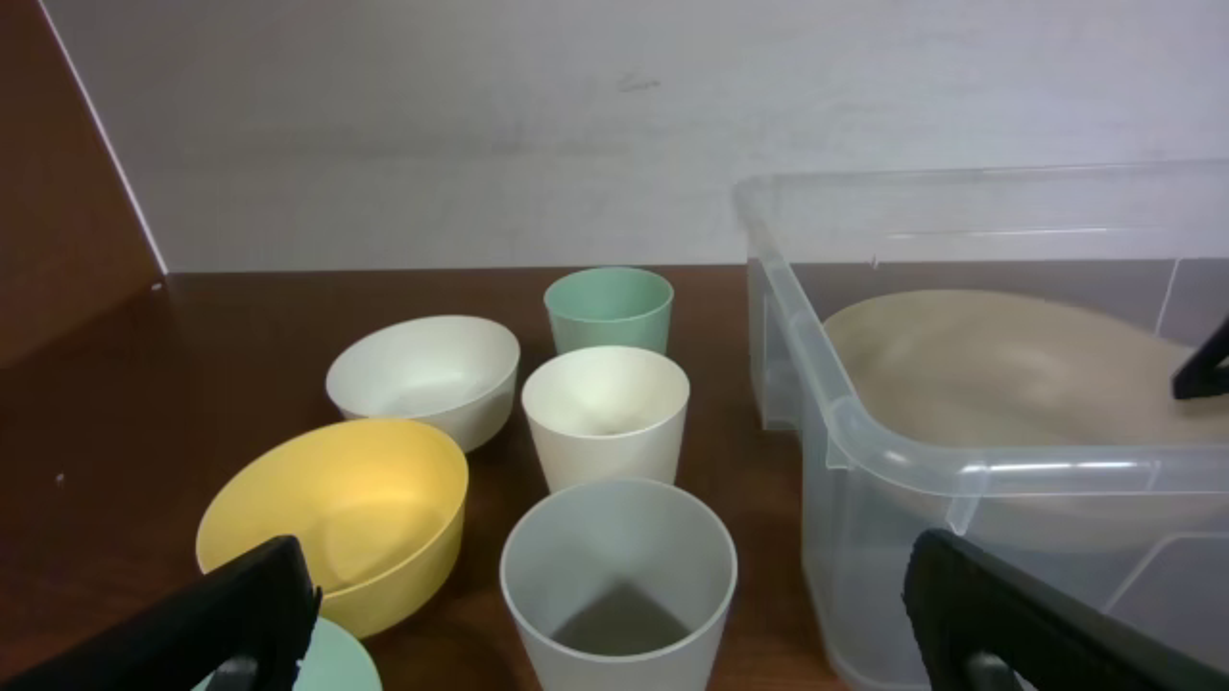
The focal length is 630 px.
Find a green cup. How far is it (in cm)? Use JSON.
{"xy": [607, 304], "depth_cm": 41.0}
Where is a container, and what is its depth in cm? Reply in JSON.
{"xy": [1095, 238], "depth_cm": 39.3}
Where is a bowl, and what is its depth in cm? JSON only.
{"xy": [356, 488], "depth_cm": 34.3}
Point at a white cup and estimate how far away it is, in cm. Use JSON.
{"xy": [603, 396], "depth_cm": 33.1}
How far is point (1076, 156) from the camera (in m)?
0.552
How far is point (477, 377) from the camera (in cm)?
44.0
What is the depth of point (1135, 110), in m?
0.529
